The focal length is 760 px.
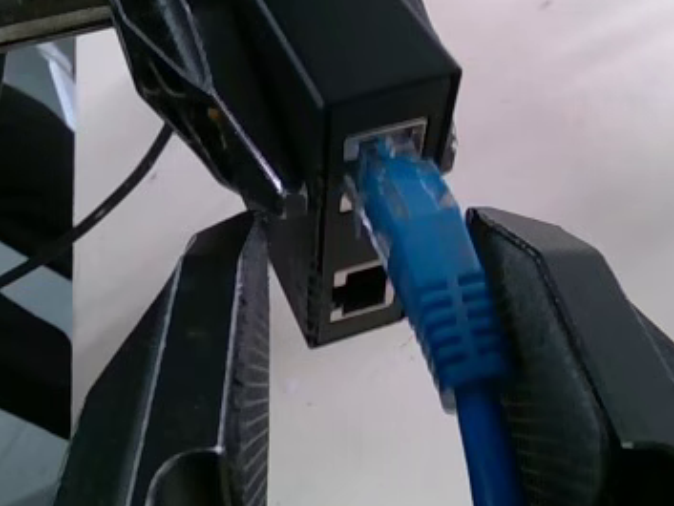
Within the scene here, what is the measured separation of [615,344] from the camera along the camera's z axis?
66mm

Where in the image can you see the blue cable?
(443, 302)

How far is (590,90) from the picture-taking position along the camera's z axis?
274 millimetres

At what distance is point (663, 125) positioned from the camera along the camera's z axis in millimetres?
253

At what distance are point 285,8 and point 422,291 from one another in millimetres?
42

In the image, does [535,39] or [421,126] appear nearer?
[421,126]

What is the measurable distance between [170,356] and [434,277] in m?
0.030

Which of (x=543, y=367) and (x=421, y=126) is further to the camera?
(x=421, y=126)

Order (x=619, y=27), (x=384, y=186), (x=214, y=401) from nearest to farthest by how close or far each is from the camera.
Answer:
(x=214, y=401) < (x=384, y=186) < (x=619, y=27)

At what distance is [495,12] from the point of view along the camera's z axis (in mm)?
318

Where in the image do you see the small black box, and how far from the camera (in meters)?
(329, 33), 0.095 meters

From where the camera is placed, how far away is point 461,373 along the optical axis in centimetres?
7.9

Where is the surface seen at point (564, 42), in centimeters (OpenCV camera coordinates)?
(8.9, -8.2, 29.2)

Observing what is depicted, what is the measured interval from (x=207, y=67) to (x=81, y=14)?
6.0cm

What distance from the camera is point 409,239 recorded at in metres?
0.086

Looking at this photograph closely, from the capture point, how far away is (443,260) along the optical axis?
0.084 meters

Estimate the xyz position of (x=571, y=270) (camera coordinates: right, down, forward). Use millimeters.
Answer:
(23, 2, 74)

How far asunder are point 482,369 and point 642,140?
201 mm

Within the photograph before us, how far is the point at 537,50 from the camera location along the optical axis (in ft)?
0.971
